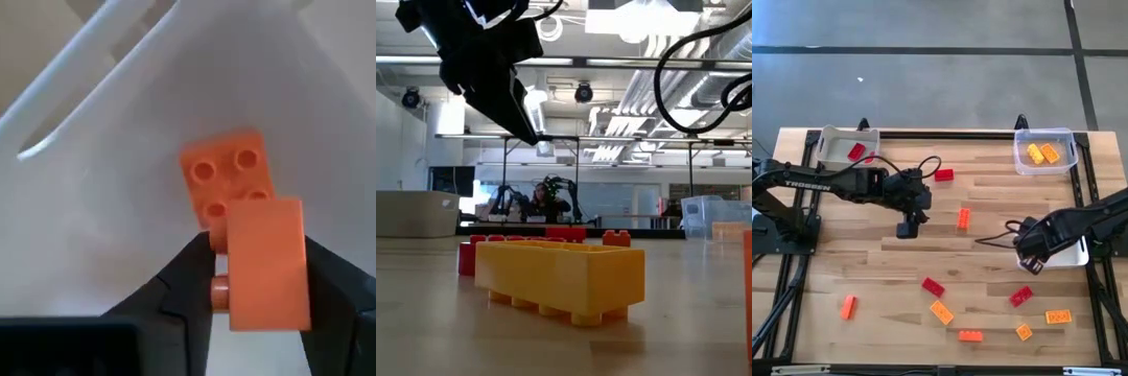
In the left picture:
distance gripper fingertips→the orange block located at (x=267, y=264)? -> 2.8 centimeters
